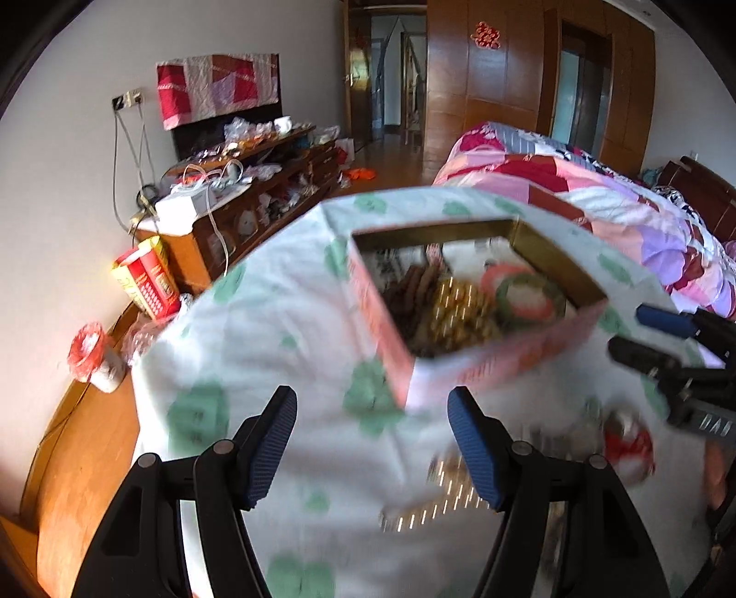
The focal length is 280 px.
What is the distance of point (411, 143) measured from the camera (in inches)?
138.45

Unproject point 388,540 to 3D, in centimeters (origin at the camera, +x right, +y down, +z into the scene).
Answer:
(0.9, 11.1, 10.8)

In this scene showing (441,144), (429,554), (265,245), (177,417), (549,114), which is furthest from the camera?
(441,144)

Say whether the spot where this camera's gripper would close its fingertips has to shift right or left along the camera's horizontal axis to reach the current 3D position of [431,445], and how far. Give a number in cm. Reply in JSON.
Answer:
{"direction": "right", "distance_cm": 3.6}

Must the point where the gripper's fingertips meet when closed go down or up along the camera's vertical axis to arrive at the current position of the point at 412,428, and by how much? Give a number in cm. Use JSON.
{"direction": "down", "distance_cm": 3.2}

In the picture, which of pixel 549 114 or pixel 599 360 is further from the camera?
pixel 549 114

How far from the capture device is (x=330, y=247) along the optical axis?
285 mm

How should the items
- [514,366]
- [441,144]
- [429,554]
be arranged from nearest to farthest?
[429,554], [514,366], [441,144]

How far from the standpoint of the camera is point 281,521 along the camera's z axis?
4.28 inches

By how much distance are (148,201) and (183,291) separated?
466 millimetres

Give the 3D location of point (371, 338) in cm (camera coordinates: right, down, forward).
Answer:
(0.1, 1.6, 20.8)

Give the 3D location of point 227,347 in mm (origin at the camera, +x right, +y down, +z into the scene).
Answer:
(-104, 22, 186)

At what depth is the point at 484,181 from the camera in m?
0.612

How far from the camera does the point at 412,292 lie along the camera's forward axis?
215 mm

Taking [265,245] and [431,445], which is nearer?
[431,445]

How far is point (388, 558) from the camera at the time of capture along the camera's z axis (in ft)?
0.328

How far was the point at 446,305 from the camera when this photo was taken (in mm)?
203

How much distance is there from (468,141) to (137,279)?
5.662 ft

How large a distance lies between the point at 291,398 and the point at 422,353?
4.36 inches

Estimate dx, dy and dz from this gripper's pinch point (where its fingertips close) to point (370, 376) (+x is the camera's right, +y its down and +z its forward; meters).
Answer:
(0.000, 0.005, 0.056)

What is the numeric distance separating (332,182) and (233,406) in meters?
2.038

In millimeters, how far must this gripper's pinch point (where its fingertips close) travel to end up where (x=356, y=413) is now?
42

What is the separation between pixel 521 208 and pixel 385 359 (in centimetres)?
35.7

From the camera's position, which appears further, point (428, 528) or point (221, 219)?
point (221, 219)

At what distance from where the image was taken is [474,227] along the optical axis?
10.54 inches

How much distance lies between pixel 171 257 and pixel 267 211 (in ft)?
1.801

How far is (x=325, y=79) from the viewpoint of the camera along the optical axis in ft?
6.250
